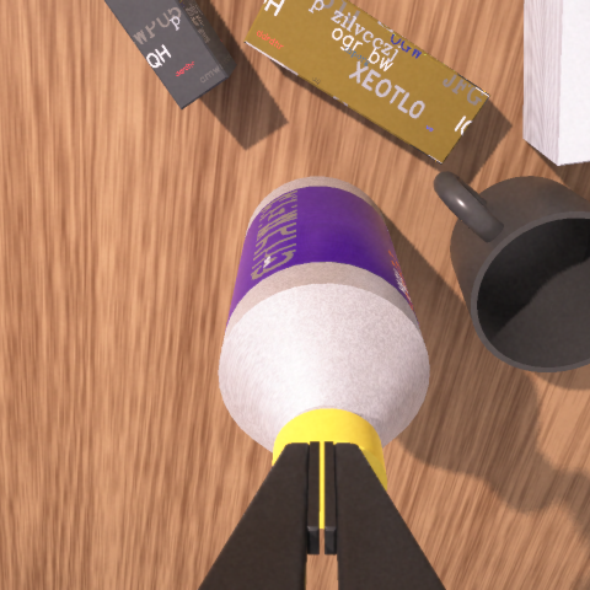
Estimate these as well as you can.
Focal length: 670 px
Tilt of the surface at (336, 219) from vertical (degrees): 0 deg
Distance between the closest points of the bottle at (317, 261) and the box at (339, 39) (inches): 1.2 inches
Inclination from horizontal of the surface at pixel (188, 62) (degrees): 0 deg
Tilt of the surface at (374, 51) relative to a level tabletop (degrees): 0 deg
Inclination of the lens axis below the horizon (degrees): 64 deg
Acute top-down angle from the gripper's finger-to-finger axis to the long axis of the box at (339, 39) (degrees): 32 deg
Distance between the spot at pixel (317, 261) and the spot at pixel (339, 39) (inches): 3.7 inches
